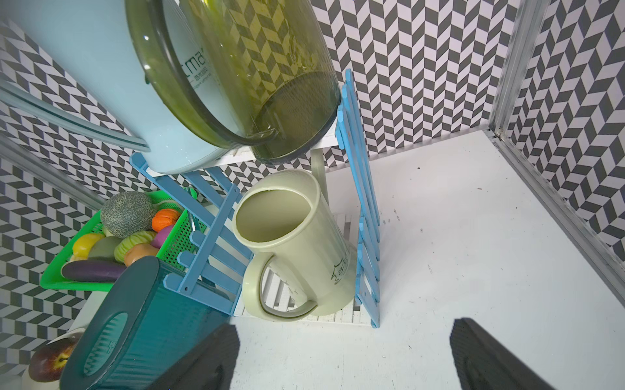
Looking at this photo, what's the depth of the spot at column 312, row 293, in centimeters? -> Approx. 29.6 cm.
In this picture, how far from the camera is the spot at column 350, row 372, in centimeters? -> Approx. 32.8 cm.
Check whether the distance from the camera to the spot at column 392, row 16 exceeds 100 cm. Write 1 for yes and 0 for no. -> 0
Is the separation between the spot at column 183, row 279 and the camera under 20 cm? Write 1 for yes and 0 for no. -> 0
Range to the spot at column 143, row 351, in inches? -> Approx. 11.7 in.
